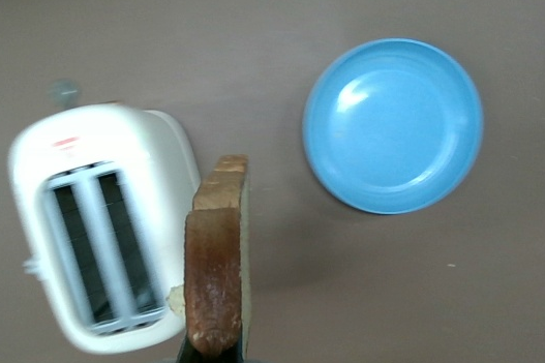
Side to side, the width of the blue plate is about 20.1 centimetres.
